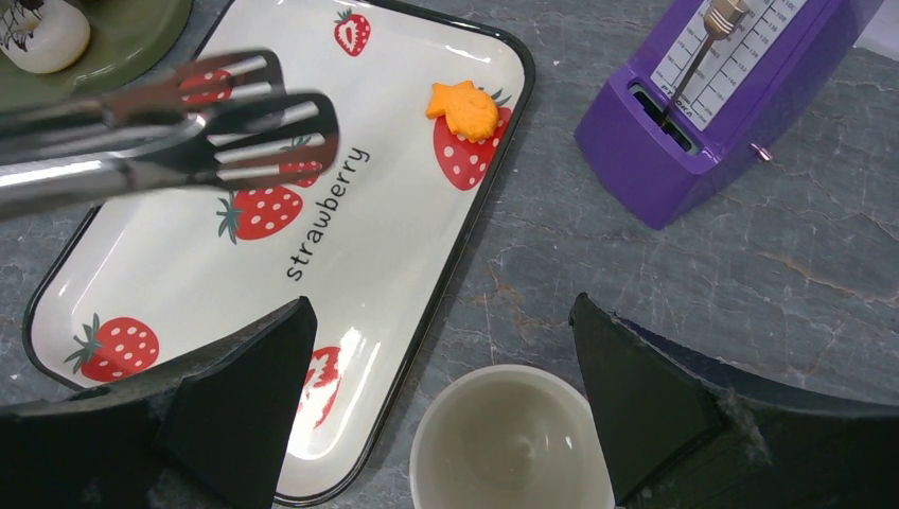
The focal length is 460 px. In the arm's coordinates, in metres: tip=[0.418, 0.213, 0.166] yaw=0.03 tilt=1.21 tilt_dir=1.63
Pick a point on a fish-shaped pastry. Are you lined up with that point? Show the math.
Fish-shaped pastry: pixel (463, 103)
Where the gripper would land if lowered straight down: (462, 357)
Offset right in the image ≈ 0.003 m
Offset up in the image ≈ 0.174 m
Image right, in the arm's axes = (cos(yaw), sin(yaw)) = (cos(0.03), sin(0.03)) = (1.000, 0.030)
Image up, in the arm's axes = (-sin(yaw), cos(yaw)) = (-0.030, 1.000)
Move = offset right × image right + offset up × image up = 0.003 × (1.000, 0.030) + 0.174 × (-0.030, 1.000) = (-0.002, 0.174) m
Goal = tip + move = (0.418, 0.213) + (-0.002, 0.174) = (0.416, 0.387) m
Distance to move = √((-0.002)² + 0.174²) = 0.174 m
Lined up (within 0.02 m)? 0.174 ≥ 0.02, so no
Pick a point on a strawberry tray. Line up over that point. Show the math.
Strawberry tray: pixel (170, 270)
Where the gripper would land if lowered straight down: (462, 357)
Offset right in the image ≈ -0.210 m
Offset up in the image ≈ 0.061 m
Image right, in the arm's axes = (cos(yaw), sin(yaw)) = (cos(0.03), sin(0.03)) = (1.000, 0.030)
Image up, in the arm's axes = (-sin(yaw), cos(yaw)) = (-0.030, 1.000)
Move = offset right × image right + offset up × image up = -0.210 × (1.000, 0.030) + 0.061 × (-0.030, 1.000) = (-0.212, 0.055) m
Goal = tip + move = (0.418, 0.213) + (-0.212, 0.055) = (0.206, 0.268) m
Distance to move = √((-0.212)² + 0.055²) = 0.219 m
Lined up before the move (within 0.02 m)? 0.219 ≥ 0.02, so no
